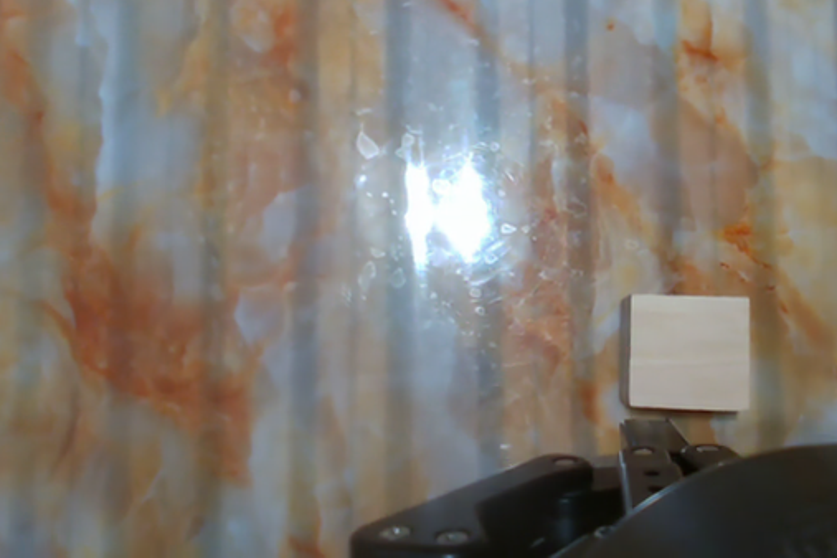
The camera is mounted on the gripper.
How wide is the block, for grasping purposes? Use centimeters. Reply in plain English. Probably around 5.2 cm.
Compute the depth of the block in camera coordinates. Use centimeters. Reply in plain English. Estimated at 31.9 cm.
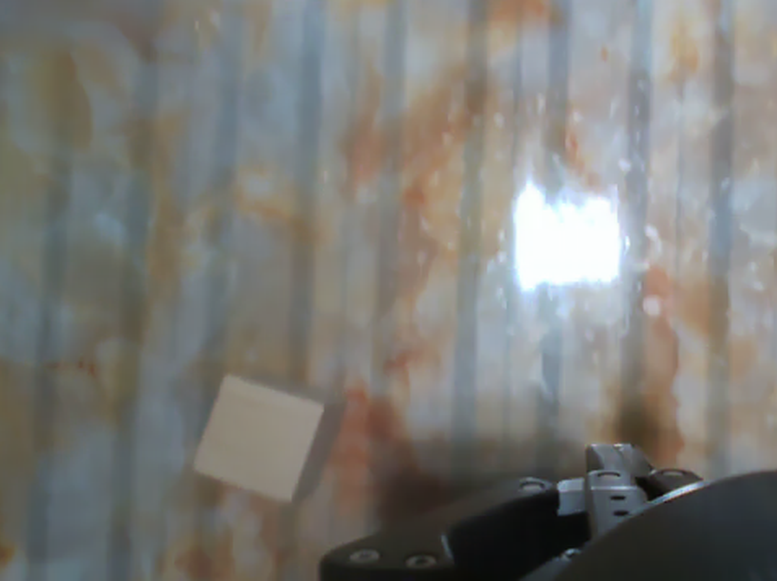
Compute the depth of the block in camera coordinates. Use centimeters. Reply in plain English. Estimated at 34.8 cm.
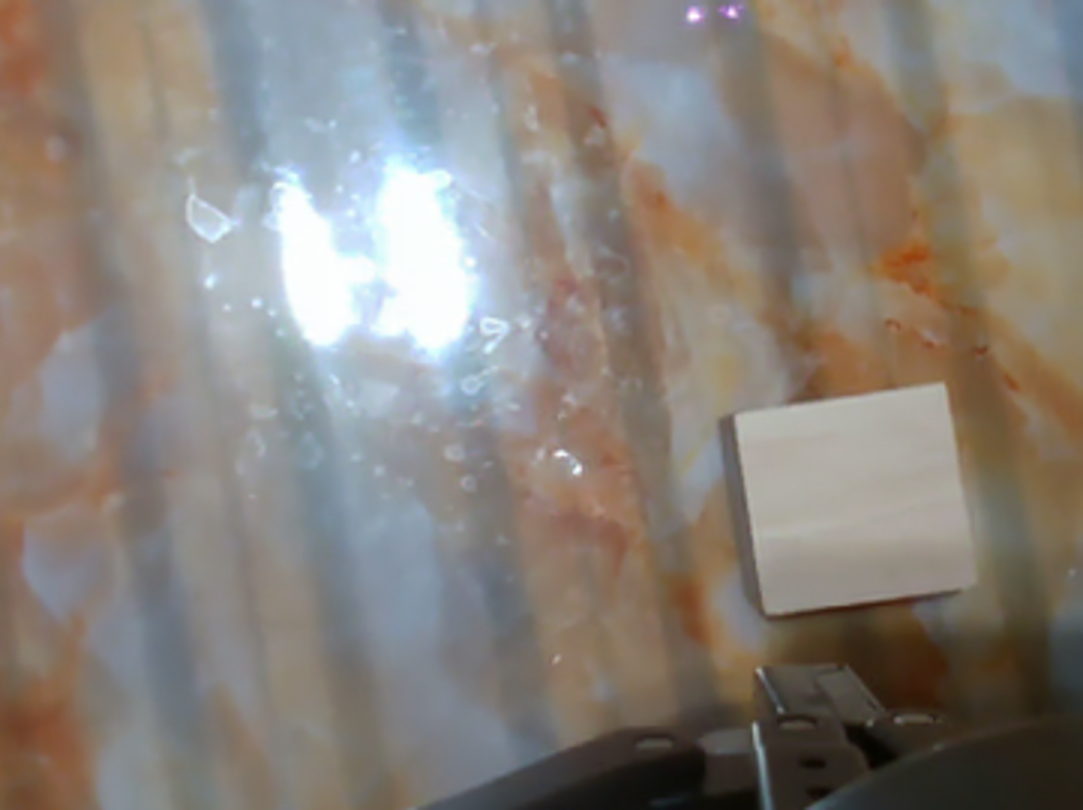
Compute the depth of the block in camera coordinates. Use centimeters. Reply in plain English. Estimated at 31.9 cm.
